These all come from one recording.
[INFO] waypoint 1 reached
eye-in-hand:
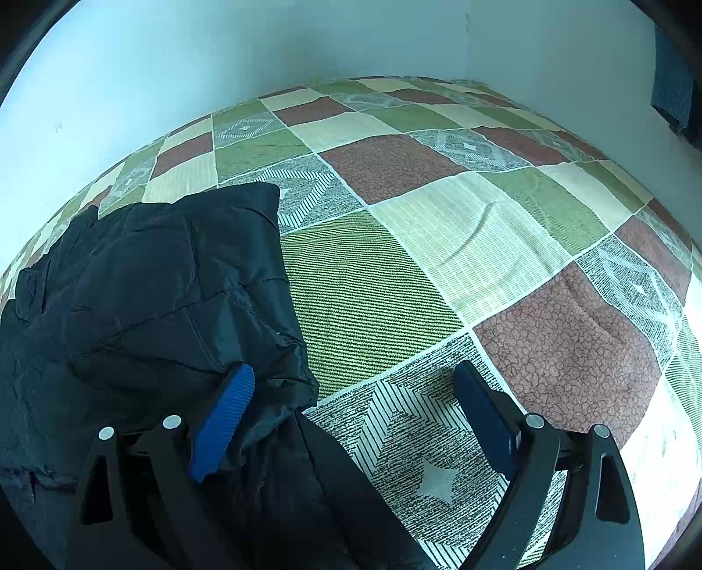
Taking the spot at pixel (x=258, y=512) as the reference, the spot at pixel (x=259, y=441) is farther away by 2.1 centimeters.
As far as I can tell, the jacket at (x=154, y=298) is 10.6 centimeters from the camera.
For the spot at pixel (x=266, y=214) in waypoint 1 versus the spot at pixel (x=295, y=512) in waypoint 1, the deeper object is the spot at pixel (x=266, y=214) in waypoint 1.
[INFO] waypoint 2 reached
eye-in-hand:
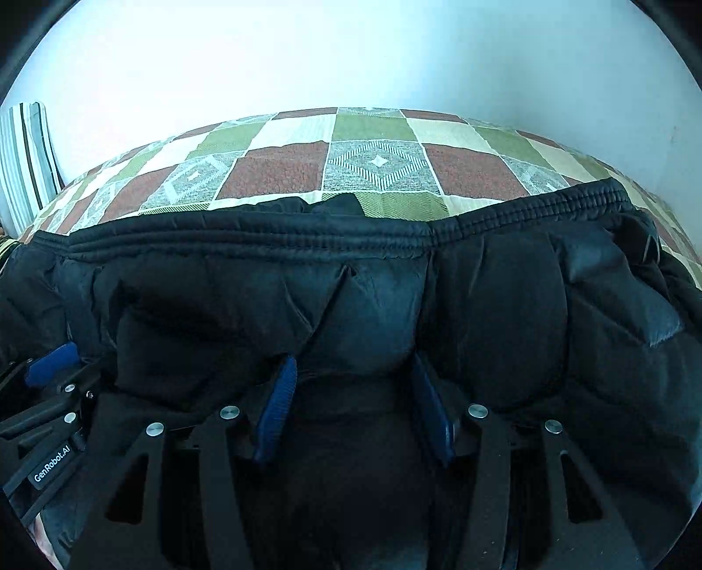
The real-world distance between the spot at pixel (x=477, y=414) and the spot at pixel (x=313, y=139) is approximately 33.2 centimeters.
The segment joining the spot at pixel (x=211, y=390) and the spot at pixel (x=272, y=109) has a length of 50.9 centimeters.
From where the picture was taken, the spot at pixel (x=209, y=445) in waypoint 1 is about 6.4 centimeters away.
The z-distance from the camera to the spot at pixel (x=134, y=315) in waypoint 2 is 8.8 centimeters.
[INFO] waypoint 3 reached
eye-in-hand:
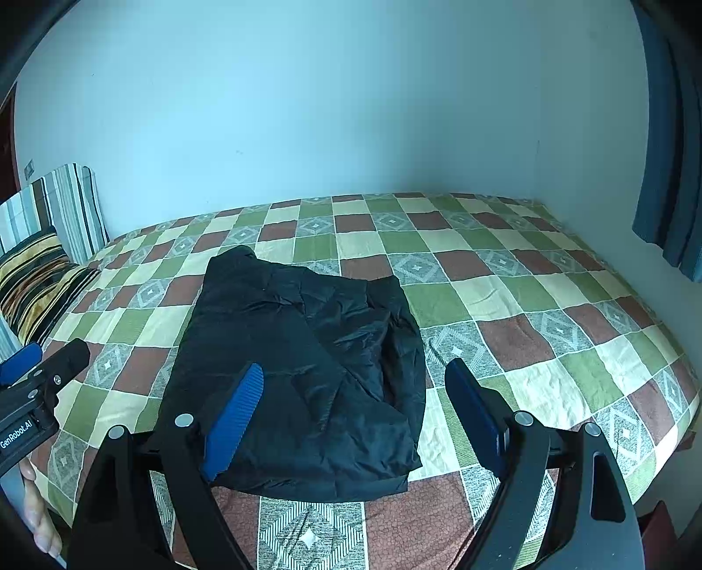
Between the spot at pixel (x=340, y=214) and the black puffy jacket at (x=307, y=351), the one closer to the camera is the black puffy jacket at (x=307, y=351).
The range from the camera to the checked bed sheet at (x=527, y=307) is 41.3 centimeters.
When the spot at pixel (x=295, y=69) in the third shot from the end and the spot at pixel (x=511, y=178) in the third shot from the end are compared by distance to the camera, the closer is the spot at pixel (x=511, y=178) in the third shot from the end.
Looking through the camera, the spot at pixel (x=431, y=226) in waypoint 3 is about 67.9 centimeters away.
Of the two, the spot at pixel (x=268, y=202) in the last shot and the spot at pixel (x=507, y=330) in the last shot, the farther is the spot at pixel (x=268, y=202) in the last shot.
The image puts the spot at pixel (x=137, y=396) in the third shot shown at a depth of 28.7 centimeters.
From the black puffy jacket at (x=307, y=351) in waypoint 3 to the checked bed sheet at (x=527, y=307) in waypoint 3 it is 39.3 centimeters.
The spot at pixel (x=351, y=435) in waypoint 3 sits 18.1 centimeters from the camera.
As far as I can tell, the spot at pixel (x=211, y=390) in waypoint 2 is 9.3 centimeters from the camera.
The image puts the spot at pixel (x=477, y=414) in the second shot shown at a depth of 7.0 centimeters.
